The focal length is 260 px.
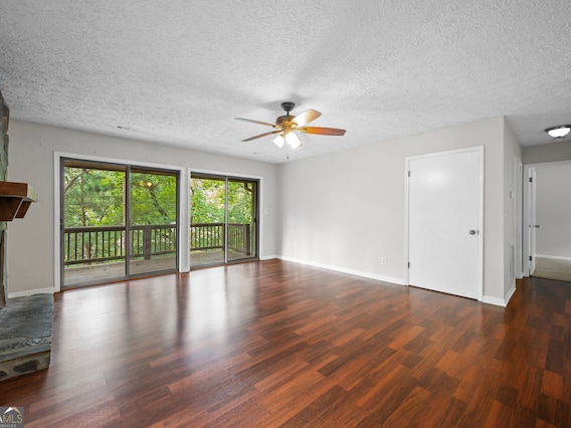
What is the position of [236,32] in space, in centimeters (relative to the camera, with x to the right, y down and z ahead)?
(-34, -124, 180)

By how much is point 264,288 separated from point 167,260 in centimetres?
245

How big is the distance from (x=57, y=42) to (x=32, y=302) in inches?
106

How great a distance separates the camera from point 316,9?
160 cm

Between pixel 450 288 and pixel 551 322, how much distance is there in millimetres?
1059

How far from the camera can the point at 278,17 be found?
1.66 metres

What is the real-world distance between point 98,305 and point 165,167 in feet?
8.56

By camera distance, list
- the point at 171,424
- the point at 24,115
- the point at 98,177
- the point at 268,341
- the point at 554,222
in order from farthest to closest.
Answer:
the point at 554,222 > the point at 98,177 > the point at 24,115 > the point at 268,341 > the point at 171,424

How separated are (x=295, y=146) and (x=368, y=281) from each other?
2.76 meters

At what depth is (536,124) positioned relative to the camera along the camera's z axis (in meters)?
3.62

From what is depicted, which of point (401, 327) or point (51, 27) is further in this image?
point (401, 327)

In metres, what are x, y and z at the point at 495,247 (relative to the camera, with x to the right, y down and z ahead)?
(2.72, 0.44, 3.47)

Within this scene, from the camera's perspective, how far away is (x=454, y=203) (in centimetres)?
381

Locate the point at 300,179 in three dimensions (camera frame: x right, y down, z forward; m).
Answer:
(0.33, -0.81, 6.18)

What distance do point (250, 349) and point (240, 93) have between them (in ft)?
8.16

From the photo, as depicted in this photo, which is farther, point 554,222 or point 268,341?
point 554,222

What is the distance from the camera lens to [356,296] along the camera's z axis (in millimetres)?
3755

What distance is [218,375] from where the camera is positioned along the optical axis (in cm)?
194

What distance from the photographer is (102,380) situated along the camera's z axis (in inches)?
73.4

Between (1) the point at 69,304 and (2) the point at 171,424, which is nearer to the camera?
(2) the point at 171,424

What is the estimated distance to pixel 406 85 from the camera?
2580 millimetres

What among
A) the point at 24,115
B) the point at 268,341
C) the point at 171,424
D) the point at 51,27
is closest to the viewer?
the point at 171,424

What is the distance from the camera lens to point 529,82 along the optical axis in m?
2.49
